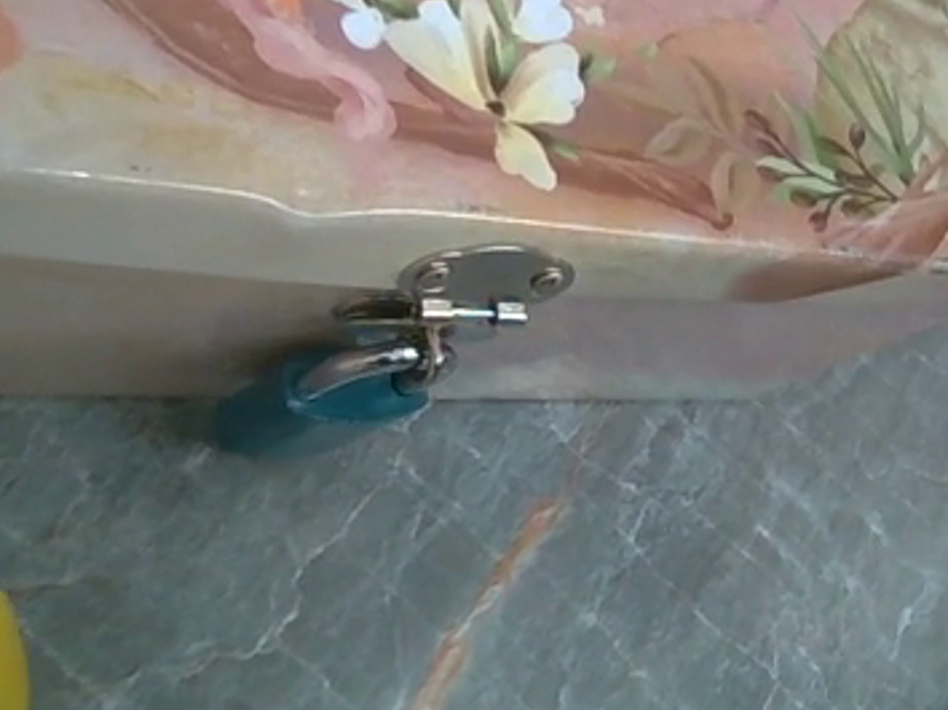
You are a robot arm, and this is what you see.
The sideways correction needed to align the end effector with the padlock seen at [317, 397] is 2.9 cm left.
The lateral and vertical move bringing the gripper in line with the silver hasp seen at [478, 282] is 0.6 cm left and 1.2 cm up.
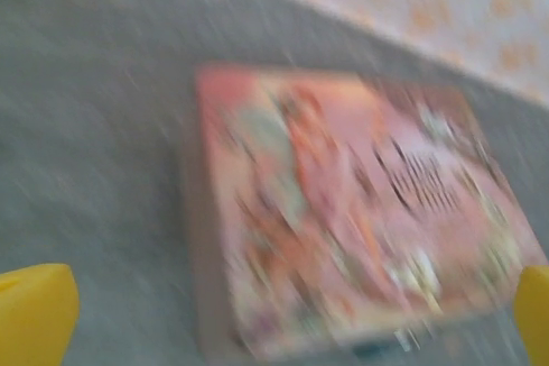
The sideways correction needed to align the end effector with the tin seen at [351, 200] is 3.6 cm right.
